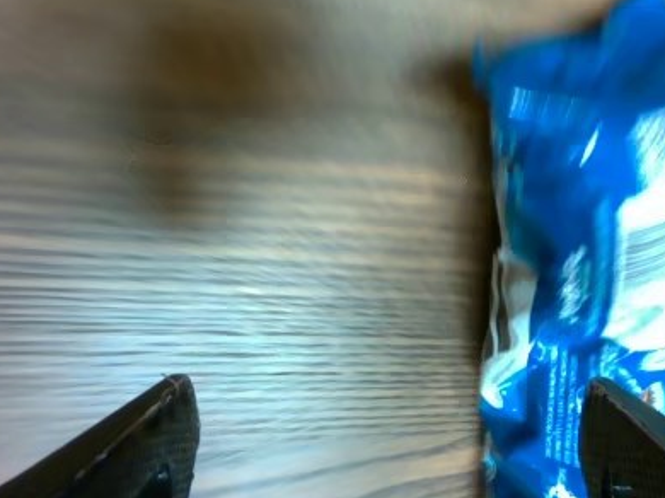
[request] Please estimate how far the blue pack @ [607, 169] lies ahead of the gripper tips along its pointing axis. I need it in cm.
[reply] 3.4
[request] Please estimate how far the barcode @ [650, 256] lies ahead of the gripper tips along its pointing axis. I need it in cm.
[reply] 3.1
[request] what's the side-to-side gap from the fingers to the barcode @ [650, 256]
I need it in cm.
[reply] right: 5.7
[request] Would lining up on the blue pack mean heading right? Answer yes or no.
[reply] Yes
[request] Gripper-frame vertical error to the blue pack? I need it in cm.
[reply] up: 3.1
[request] Vertical offset of the barcode @ [650, 256] w.r.t. gripper axis, end-effector frame. I need it in cm.
[reply] up: 1.2
